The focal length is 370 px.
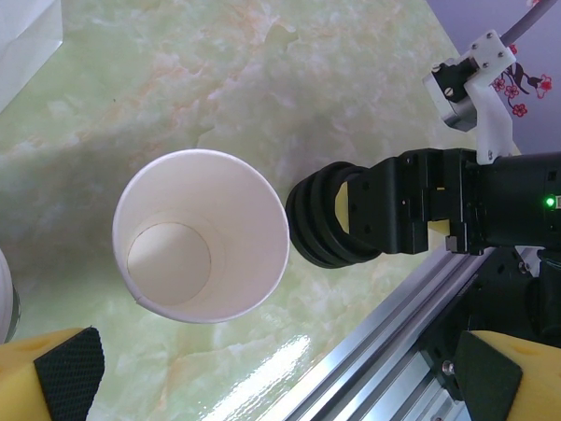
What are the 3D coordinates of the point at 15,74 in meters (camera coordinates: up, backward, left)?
(0.091, -0.240, 0.178)

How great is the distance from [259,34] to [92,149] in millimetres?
208

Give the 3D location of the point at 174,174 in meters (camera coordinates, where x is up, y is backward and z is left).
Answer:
(0.020, -0.198, 0.058)

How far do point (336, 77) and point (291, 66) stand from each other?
5.6cm

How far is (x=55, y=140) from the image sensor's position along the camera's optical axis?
26.0cm

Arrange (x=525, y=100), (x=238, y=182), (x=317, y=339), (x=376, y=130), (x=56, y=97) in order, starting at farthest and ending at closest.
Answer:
(x=525, y=100), (x=376, y=130), (x=317, y=339), (x=56, y=97), (x=238, y=182)

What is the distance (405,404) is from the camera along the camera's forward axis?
331 millimetres

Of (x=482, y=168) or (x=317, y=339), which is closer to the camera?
(x=482, y=168)

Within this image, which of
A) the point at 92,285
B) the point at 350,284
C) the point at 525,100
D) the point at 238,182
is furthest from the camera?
the point at 525,100

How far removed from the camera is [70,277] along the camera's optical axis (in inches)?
9.50

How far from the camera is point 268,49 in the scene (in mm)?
373

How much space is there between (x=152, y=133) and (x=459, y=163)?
0.739 ft

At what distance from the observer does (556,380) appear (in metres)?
0.067

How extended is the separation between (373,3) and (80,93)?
38.2 centimetres

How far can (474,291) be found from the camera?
39.0 cm

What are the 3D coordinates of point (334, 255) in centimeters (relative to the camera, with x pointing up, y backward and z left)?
(-3.8, -30.9, -4.5)

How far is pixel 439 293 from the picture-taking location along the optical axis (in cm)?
38.5

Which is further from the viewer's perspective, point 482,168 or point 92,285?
point 92,285

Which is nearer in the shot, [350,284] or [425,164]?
[425,164]

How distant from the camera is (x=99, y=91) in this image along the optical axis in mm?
284

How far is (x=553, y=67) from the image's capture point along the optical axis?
521 mm

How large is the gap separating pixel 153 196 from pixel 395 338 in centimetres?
26.2
